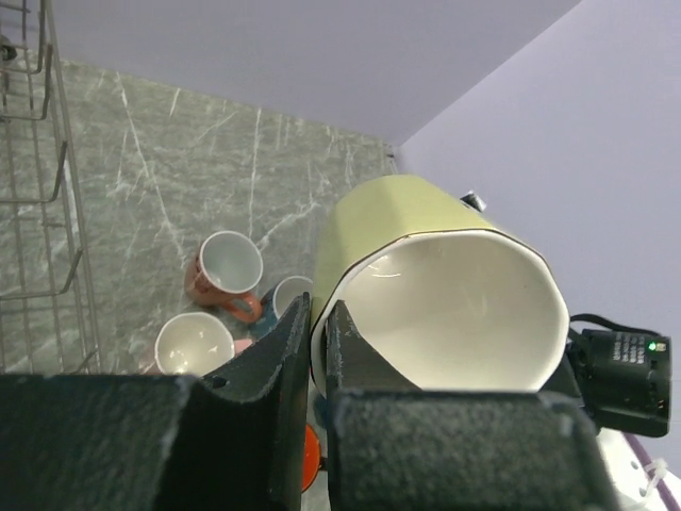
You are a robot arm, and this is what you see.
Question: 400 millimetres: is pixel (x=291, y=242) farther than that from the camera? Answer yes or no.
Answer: yes

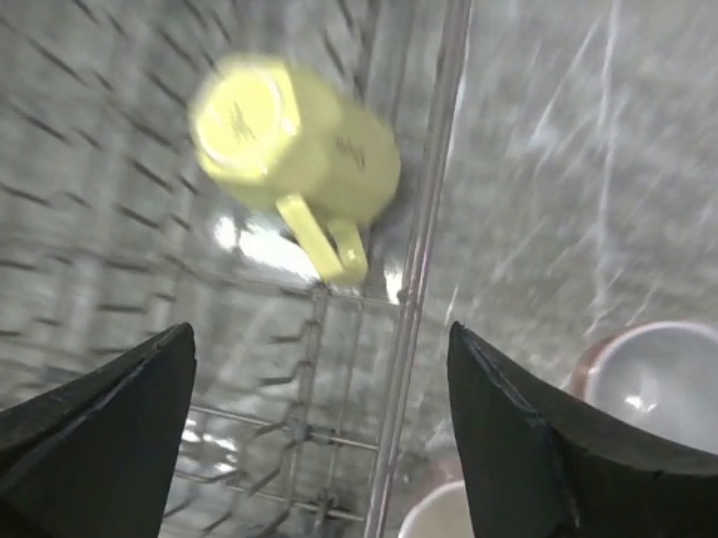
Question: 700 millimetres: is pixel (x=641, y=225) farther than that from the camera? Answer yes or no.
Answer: no

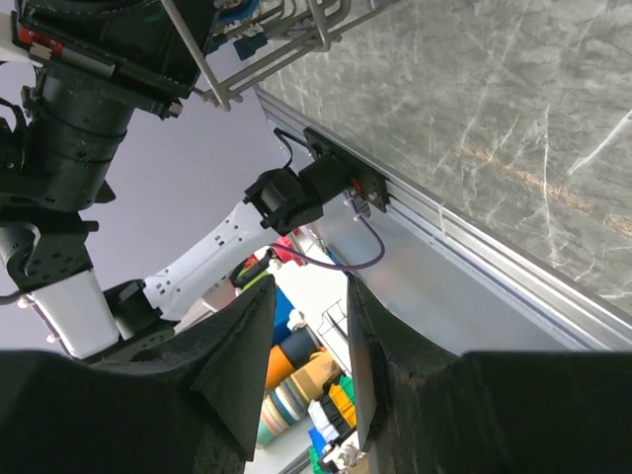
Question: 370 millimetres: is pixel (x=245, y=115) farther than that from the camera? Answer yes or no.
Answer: yes

